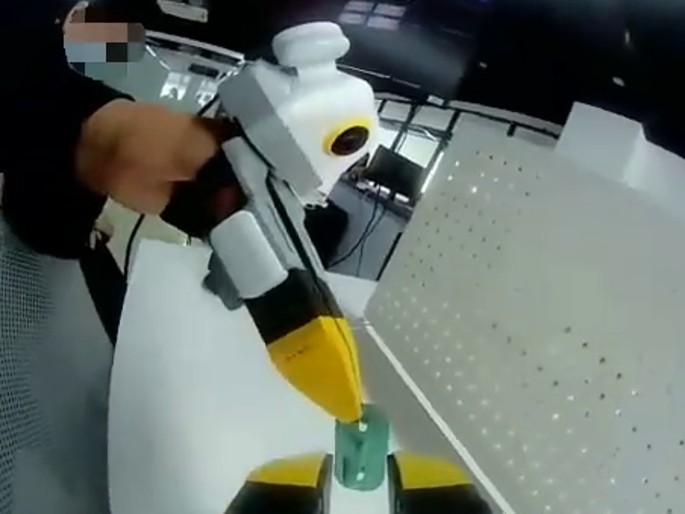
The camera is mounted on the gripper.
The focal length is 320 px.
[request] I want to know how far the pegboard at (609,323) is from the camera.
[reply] Its depth is about 22.5 cm.
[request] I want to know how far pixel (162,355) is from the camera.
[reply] Its depth is about 28.9 cm.
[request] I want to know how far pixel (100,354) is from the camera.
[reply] Its depth is about 23.9 cm.
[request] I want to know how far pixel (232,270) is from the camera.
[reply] Its depth is about 11.6 cm.
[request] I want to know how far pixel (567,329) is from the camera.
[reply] Its depth is about 26.2 cm.
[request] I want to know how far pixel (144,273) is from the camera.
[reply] Its depth is about 40.4 cm.
